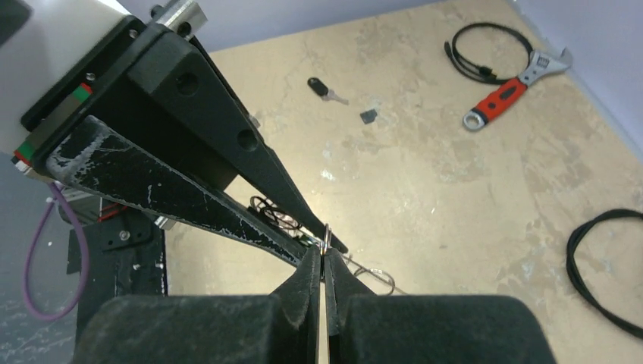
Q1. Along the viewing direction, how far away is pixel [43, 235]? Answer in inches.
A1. about 18.4 inches

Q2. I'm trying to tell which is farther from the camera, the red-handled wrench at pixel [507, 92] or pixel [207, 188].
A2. the red-handled wrench at pixel [507, 92]

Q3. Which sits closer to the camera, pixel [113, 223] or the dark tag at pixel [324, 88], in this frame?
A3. pixel [113, 223]

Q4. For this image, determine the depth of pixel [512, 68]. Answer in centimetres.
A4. about 58.1 centimetres

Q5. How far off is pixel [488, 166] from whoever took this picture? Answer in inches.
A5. about 19.5 inches

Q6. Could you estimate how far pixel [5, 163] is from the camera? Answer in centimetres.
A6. about 52.7 centimetres

